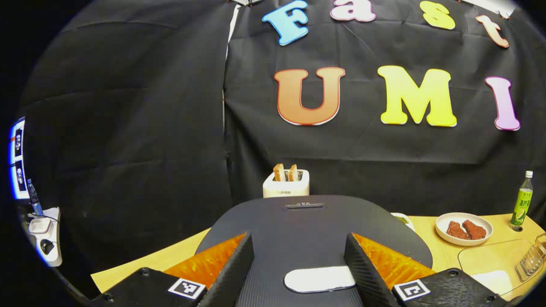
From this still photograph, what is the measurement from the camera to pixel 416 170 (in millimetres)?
658

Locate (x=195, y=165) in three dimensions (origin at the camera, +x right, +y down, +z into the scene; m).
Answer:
(-0.385, 0.064, 0.901)

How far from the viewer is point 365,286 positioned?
0.078m

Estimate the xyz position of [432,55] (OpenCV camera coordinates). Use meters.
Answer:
(0.701, -0.548, 0.560)

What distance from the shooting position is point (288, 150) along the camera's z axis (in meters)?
0.870

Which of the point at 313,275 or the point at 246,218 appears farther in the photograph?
the point at 246,218

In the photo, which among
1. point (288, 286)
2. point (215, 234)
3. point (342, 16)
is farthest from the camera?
point (342, 16)

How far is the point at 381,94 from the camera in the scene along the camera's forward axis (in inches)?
28.15

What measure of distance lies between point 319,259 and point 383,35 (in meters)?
1.024

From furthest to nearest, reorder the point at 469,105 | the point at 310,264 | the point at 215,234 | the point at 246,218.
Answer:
1. the point at 469,105
2. the point at 246,218
3. the point at 215,234
4. the point at 310,264

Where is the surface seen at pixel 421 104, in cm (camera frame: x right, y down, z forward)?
(63.0, -26.0, 63.5)

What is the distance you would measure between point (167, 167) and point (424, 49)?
136.2 cm

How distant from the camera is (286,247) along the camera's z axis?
153 mm

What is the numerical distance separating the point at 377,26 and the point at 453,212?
1090 millimetres

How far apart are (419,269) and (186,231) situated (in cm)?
104.7

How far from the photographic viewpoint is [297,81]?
0.851 metres

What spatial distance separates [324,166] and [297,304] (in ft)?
2.525

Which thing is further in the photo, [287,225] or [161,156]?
[161,156]

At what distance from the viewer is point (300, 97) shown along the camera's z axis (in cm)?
84.9

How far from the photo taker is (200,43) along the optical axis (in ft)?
2.775

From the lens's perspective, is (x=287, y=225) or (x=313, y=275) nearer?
(x=313, y=275)

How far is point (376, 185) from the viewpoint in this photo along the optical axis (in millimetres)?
735

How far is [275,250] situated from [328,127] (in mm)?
737
